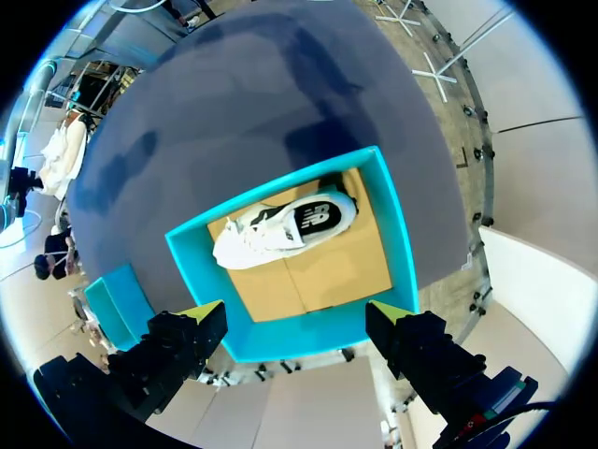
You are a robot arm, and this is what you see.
From the look of it, the spot at (428,266) is 39 centimeters from the camera.
As for the spot at (195,127) and the teal shoebox seen at (397,243), the farther away is the spot at (195,127).
The distance of the spot at (218,92) from the teal shoebox seen at (397,243) is about 51 centimeters.
The spot at (257,371) has a depth from the camera of 140 centimeters.
In the real scene, the spot at (430,237) and the spot at (435,180) are separated by 13 centimeters, point to point.
Relative to the camera, the spot at (218,92) sits at a depth of 37 centimeters.
In the real scene, the spot at (257,371) and the spot at (195,127) are separated by 182 centimeters, point to point.
